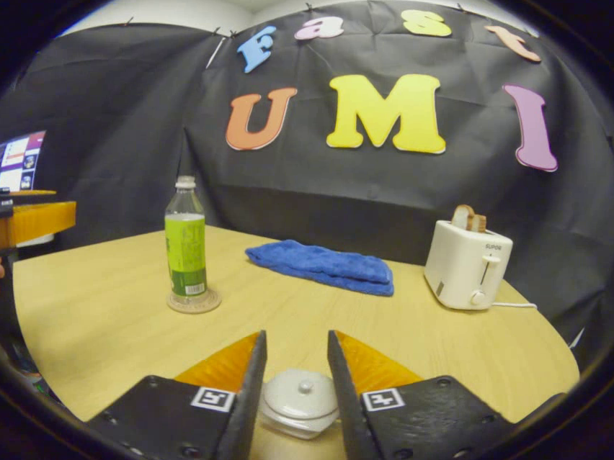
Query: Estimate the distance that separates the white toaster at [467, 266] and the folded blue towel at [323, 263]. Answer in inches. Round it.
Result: About 13 in, straight-line.
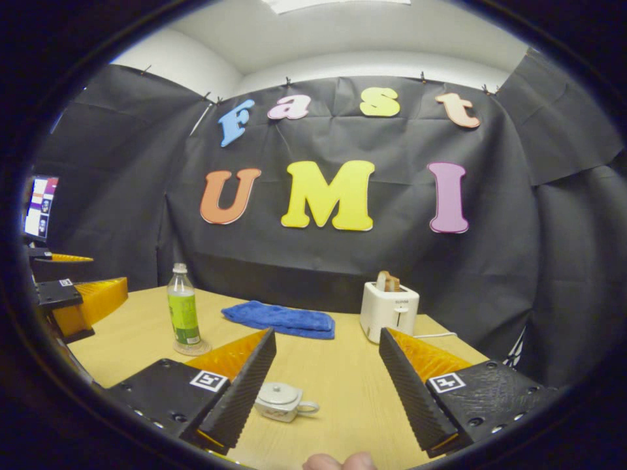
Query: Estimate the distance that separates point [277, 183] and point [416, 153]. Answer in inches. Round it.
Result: About 24 in, straight-line.
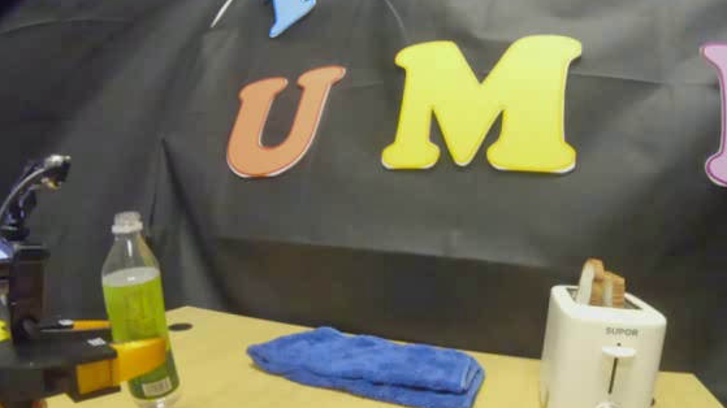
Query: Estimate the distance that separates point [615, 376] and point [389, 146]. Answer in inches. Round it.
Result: About 24 in, straight-line.
